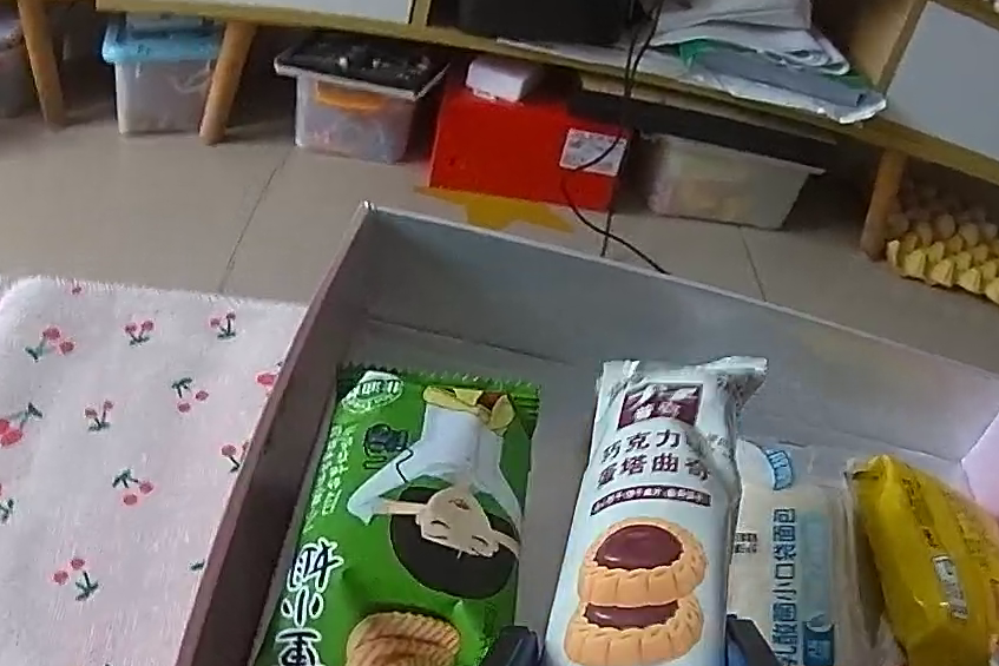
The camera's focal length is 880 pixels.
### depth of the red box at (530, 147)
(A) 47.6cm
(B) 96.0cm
B

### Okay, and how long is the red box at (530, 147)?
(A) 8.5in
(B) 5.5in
A

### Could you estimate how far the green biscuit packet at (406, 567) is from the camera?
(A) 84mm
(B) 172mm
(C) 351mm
B

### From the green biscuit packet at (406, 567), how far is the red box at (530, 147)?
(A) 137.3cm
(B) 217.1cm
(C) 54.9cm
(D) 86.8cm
D

